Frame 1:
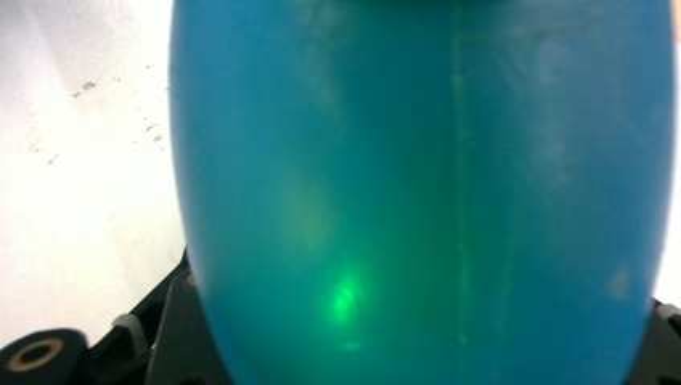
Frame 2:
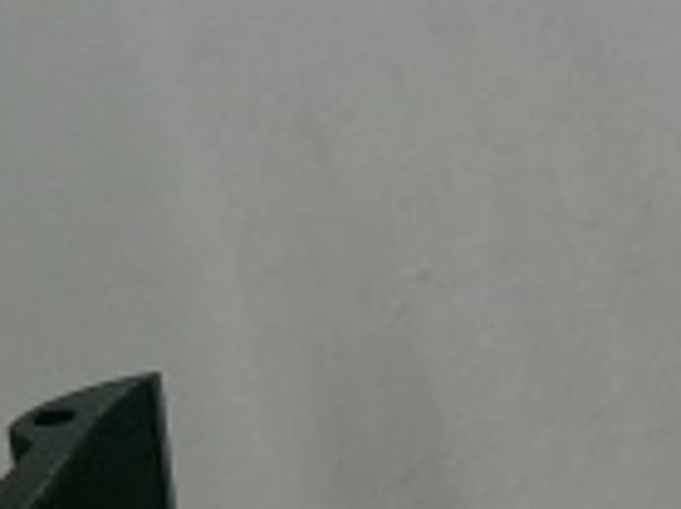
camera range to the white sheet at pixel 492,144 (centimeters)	19.7
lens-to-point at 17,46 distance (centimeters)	20.1
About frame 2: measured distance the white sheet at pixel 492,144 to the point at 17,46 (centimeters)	8.6
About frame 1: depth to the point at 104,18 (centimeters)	27.2
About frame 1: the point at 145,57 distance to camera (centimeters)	25.4
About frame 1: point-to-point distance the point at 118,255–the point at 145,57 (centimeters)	14.8
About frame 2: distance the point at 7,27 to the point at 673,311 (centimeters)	13.0
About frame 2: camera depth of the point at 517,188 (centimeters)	19.6
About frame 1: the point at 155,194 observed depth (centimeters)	20.9
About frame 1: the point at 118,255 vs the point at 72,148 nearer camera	point at 118,255
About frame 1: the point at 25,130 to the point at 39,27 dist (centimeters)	9.9
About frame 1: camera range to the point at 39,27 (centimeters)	27.2
